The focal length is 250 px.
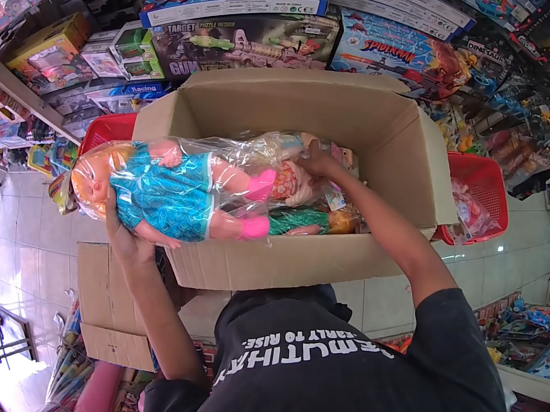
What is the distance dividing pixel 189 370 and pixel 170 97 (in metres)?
0.496

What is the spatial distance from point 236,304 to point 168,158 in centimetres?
35.9

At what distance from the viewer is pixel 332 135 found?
0.687 metres

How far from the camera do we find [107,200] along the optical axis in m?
0.300

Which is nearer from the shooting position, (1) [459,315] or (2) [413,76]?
(1) [459,315]

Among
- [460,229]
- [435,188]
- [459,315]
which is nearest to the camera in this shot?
[459,315]

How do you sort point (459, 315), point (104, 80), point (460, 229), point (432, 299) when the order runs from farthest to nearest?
1. point (104, 80)
2. point (460, 229)
3. point (432, 299)
4. point (459, 315)

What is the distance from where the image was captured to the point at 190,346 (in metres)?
0.359

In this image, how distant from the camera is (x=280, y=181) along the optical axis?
551 millimetres

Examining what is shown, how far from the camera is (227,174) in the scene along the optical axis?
0.305m

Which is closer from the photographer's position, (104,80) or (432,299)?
(432,299)

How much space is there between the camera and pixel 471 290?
151.4cm

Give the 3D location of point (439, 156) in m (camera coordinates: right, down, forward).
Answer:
(0.382, -0.113, 0.482)

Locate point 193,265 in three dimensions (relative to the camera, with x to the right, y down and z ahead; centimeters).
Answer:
(-14.3, 10.6, 42.0)

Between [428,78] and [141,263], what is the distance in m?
0.818

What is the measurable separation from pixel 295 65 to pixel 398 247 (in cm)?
51.1

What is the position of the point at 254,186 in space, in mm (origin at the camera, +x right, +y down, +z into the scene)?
(-26, -26, 325)

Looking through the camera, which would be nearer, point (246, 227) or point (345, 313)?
point (246, 227)

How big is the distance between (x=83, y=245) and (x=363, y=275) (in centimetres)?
78.9

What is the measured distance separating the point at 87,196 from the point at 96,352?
0.641m

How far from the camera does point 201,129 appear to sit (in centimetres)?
59.5

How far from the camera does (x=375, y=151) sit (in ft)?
2.188

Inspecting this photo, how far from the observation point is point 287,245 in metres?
0.405
